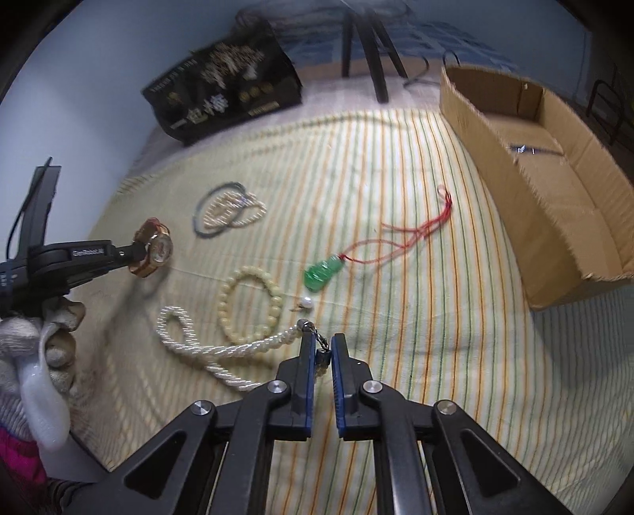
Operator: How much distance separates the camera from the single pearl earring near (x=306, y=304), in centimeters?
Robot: approximately 16.8 centimeters
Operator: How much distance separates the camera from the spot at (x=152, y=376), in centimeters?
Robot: approximately 18.2 centimeters
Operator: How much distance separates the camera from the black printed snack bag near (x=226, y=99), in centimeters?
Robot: approximately 28.1 centimeters
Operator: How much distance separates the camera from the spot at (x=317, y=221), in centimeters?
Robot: approximately 19.6 centimeters
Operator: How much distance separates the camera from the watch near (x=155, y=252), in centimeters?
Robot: approximately 20.1 centimeters
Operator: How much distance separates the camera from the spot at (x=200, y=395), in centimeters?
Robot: approximately 16.5 centimeters
